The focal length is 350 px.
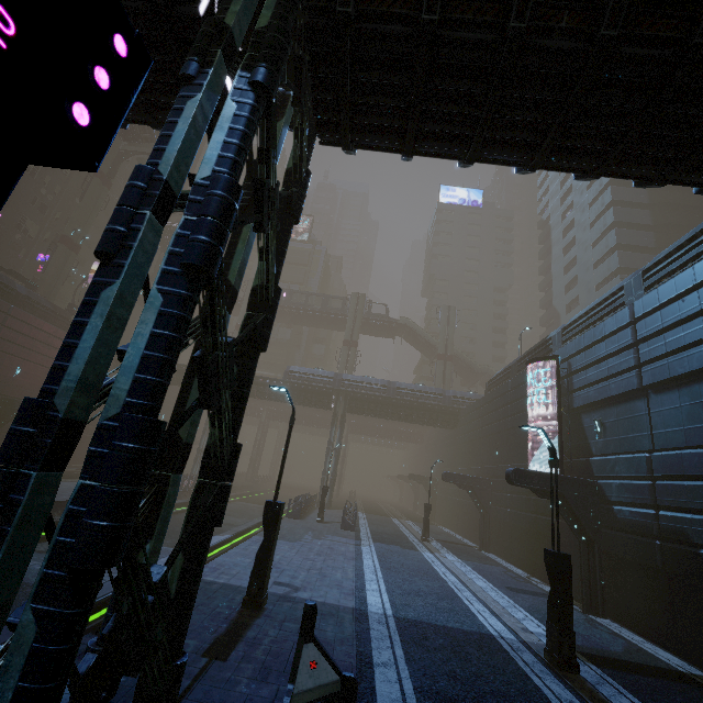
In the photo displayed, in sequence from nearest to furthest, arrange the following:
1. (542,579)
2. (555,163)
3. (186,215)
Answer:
(186,215) → (555,163) → (542,579)

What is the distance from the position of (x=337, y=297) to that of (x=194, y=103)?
5240cm

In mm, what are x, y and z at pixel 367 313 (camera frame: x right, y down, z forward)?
(2530, -6021, 55844)

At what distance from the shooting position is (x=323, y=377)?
128 feet

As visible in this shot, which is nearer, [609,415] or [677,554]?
[677,554]

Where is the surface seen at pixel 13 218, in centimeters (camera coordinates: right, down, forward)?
(-3634, -1436, 3781)

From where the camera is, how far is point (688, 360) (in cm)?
1143

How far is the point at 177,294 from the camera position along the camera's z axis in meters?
3.85

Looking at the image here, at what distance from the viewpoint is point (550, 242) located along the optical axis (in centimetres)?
5375

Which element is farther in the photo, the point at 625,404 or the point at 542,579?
the point at 542,579

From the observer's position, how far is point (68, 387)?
350 cm

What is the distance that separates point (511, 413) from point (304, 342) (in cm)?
4789

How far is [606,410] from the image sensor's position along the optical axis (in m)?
15.2

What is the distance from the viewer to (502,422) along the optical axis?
25859 mm

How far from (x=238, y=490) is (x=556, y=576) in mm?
42287

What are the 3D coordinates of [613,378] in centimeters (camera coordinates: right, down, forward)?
(1110, 114, 1490)

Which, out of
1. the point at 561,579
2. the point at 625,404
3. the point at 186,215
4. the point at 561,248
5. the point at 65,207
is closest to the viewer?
the point at 186,215

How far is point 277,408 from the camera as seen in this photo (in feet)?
193

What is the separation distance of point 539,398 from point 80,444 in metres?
43.8

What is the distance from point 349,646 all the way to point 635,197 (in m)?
52.0

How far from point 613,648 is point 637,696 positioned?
3.25 m

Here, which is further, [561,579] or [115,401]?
[561,579]

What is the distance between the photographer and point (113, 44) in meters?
2.23
